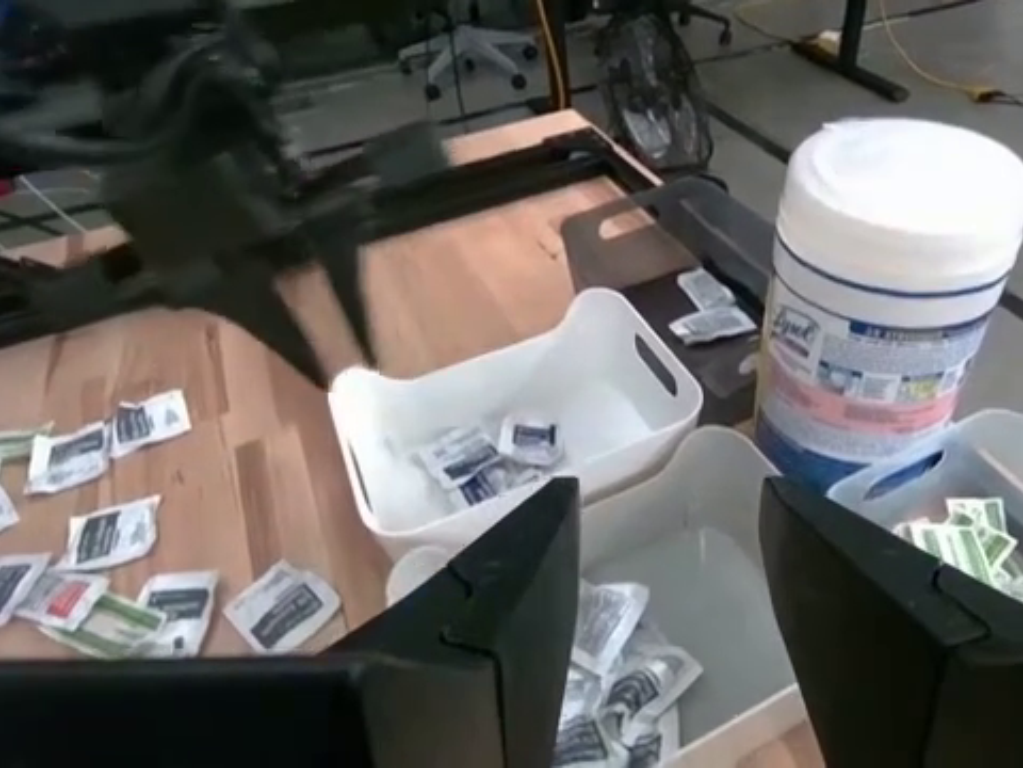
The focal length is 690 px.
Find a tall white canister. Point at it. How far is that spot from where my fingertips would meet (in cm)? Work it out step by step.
Where the fingertips would meet: at (681, 501), depth ~ 10.9 cm
Tall white canister: at (906, 199), depth ~ 28.1 cm
Forward = object depth - fingertip depth = 28.1 - 10.9 = 17.2 cm
Right of the fingertips ~ 10.9 cm
Down from the fingertips ~ -9.4 cm
Distance = sqrt(forward**2 + right**2 + down**2) = sqrt(17.2**2 + 10.9**2 + (-9.4)**2) = 22.4 cm
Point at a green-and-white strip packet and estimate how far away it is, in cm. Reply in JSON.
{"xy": [120, 628], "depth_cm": 38.4}
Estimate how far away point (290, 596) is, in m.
0.397
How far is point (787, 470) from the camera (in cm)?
39.3
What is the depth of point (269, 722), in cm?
3.5
